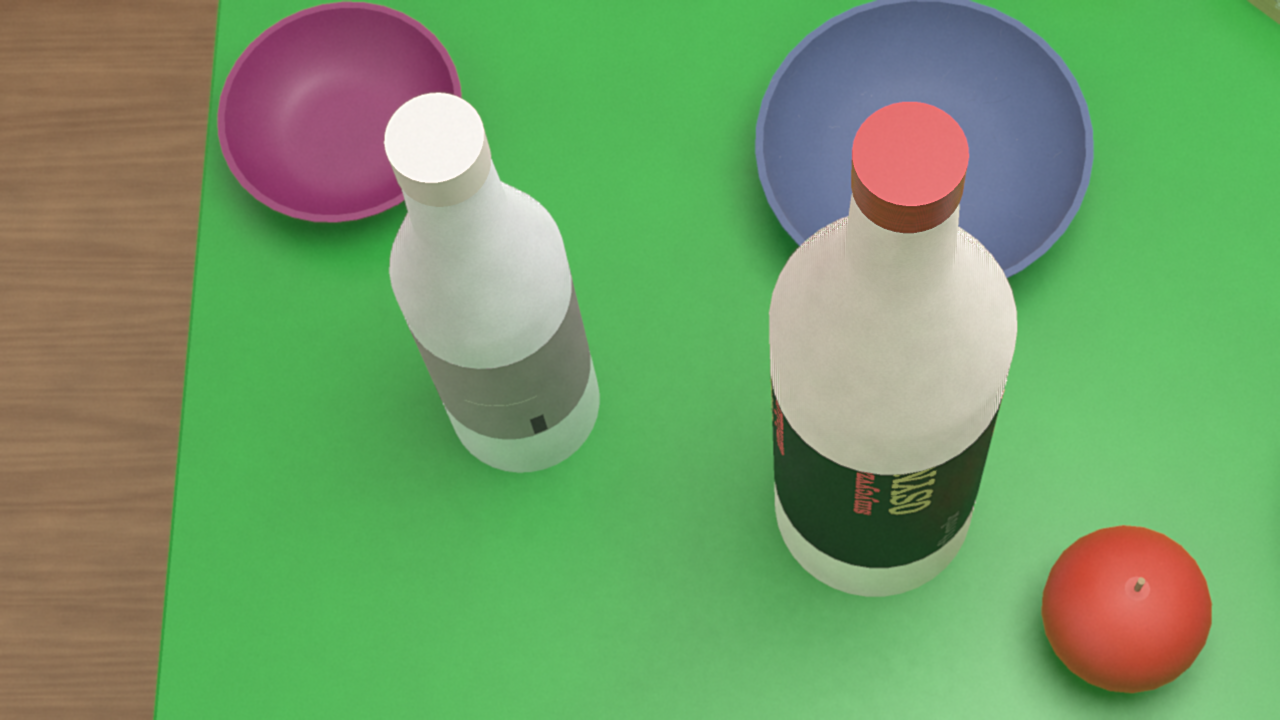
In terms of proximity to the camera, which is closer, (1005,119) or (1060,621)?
(1060,621)

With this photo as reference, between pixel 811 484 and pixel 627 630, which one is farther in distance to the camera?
pixel 627 630

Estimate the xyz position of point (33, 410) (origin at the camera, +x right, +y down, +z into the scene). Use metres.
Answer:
(-0.511, 0.043, 1.828)

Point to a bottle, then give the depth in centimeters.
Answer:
(487, 293), 70.9 centimeters

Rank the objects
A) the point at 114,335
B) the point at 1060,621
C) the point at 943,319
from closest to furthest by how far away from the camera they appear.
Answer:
the point at 943,319 < the point at 1060,621 < the point at 114,335

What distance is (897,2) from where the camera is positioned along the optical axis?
881mm

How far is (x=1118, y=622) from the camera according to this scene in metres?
0.763

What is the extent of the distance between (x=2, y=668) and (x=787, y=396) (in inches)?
48.53

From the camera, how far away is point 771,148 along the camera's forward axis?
34.31 inches

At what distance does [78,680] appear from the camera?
5.710 ft

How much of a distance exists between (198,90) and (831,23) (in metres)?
1.153

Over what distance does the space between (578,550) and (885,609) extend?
12.0 cm

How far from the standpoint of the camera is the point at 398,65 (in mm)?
914

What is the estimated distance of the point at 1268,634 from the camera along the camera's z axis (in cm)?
81.2

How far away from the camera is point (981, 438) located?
69.7 centimetres

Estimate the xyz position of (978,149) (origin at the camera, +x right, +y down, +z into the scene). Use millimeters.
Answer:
(138, -86, 888)

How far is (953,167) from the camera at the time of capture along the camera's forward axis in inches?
21.99

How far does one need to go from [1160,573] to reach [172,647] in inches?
14.70
